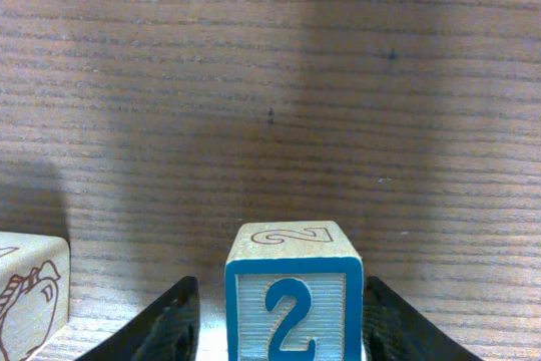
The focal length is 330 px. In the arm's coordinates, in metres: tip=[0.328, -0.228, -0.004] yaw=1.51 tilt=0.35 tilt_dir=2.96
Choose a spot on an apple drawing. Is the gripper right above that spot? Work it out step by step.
Apple drawing: pixel (9, 291)
Going straight down, the gripper lands at: (273, 296)
Offset right in the image ≈ -0.063 m
Offset up in the image ≈ 0.009 m
Image right, in the arm's axes = (cos(yaw), sin(yaw)) = (cos(1.51), sin(1.51)) = (0.061, 0.998)
Image up, in the arm's axes = (-sin(yaw), cos(yaw)) = (-0.998, 0.061)
Move = offset right · image right + offset up · image up = -0.063 · (0.061, 0.998) + 0.009 · (-0.998, 0.061) = (-0.013, -0.062) m
Goal = tip + move = (0.328, -0.228) + (-0.013, -0.062) = (0.315, -0.290) m
Distance to move = √((-0.013)² + (-0.062)²) = 0.063 m
Lined up (within 0.02 m)? 0.063 ≥ 0.02, so no
